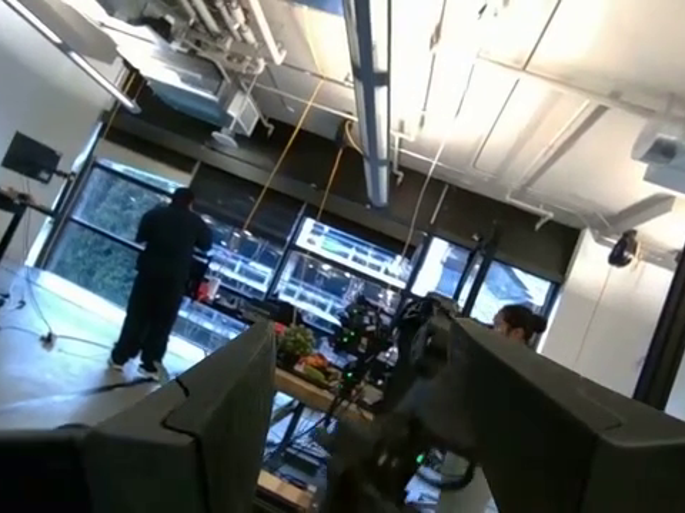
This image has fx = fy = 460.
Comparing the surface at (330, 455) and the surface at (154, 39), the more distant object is the surface at (154, 39).
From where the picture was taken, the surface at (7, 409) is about 2.23 m away.
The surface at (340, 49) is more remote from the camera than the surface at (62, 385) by 1.12 m.
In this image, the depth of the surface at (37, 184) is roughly 4.27 m.
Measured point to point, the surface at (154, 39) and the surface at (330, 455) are 4.83 m apart.
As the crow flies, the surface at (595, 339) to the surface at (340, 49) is 3.75 m.
